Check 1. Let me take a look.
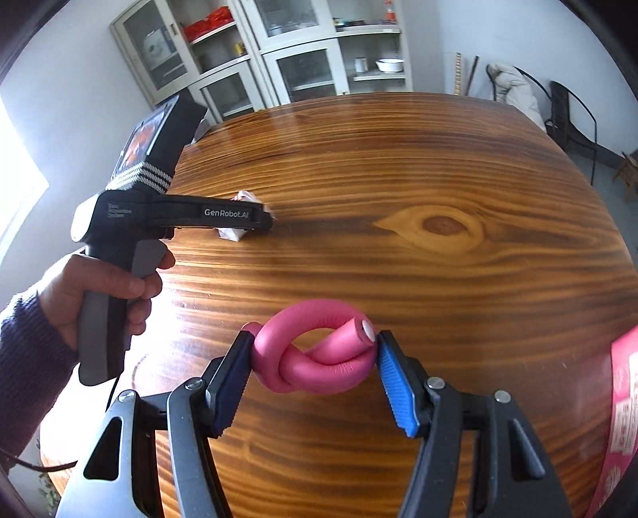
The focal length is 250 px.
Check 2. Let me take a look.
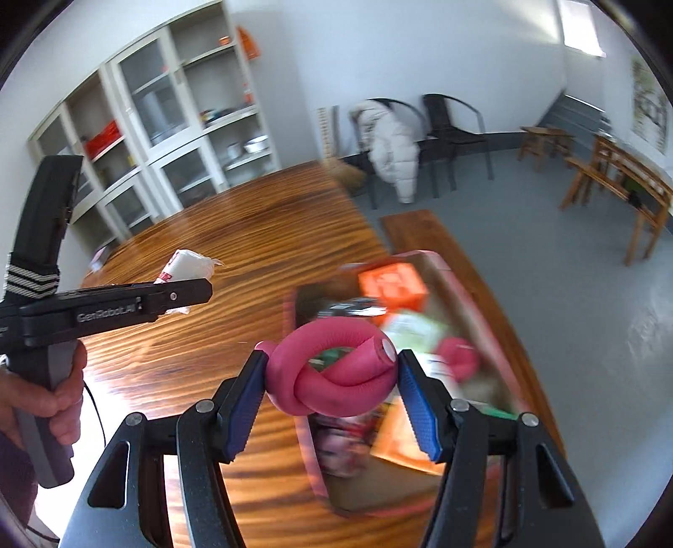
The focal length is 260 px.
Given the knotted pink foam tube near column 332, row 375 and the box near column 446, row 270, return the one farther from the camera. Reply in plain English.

Out of the knotted pink foam tube near column 332, row 375 and the box near column 446, row 270, the one further from the camera is the box.

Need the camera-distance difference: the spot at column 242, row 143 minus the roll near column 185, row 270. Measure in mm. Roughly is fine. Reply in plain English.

In this image, the spot at column 242, row 143 is behind the roll near column 185, row 270 by roughly 1450 mm.

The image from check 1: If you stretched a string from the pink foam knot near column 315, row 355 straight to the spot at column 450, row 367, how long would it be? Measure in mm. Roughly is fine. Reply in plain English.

The pink foam knot near column 315, row 355 and the spot at column 450, row 367 sit about 102 mm from each other.

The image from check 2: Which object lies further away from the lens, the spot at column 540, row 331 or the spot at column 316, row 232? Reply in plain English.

Of the spot at column 540, row 331 and the spot at column 316, row 232, the one with the larger depth is the spot at column 540, row 331.

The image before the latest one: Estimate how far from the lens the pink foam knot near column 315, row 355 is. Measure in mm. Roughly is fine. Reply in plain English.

Looking through the camera, the pink foam knot near column 315, row 355 is about 107 mm away.

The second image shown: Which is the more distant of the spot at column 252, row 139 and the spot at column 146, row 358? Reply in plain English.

Comparing the spot at column 146, row 358 and the spot at column 252, row 139, the more distant object is the spot at column 252, row 139.

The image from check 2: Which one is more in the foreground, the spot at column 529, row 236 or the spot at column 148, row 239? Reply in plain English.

Of the spot at column 529, row 236 and the spot at column 148, row 239, the camera is closer to the spot at column 148, row 239.

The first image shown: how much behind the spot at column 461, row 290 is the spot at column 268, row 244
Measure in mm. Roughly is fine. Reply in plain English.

The depth gap between the spot at column 461, row 290 and the farther spot at column 268, row 244 is 73 mm.

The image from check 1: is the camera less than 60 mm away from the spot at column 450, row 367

Nope

